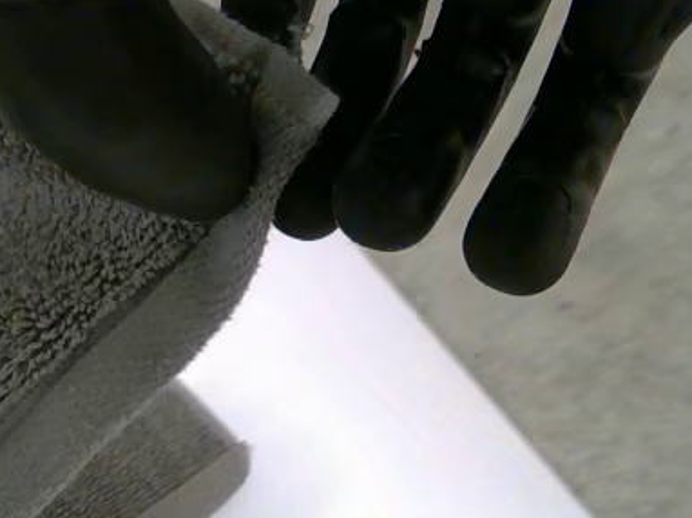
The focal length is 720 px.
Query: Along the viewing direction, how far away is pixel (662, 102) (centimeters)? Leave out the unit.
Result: 58.0
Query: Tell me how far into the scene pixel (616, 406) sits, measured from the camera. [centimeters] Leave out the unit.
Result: 61.8
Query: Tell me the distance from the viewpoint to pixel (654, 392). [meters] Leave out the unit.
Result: 0.605
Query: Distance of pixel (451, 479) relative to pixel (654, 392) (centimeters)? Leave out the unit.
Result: 21.4
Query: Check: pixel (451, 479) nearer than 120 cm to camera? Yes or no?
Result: Yes.
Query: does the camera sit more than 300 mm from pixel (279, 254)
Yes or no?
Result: Yes.
